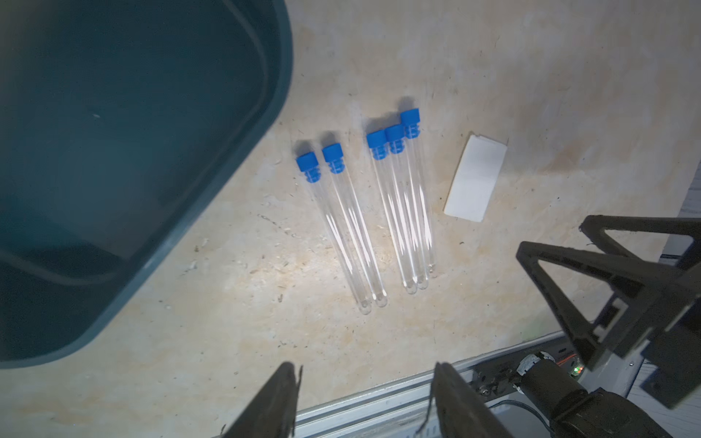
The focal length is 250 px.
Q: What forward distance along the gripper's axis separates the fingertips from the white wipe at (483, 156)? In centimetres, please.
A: around 18.7 cm
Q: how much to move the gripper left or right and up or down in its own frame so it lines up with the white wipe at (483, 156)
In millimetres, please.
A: 124 mm right, 41 mm up
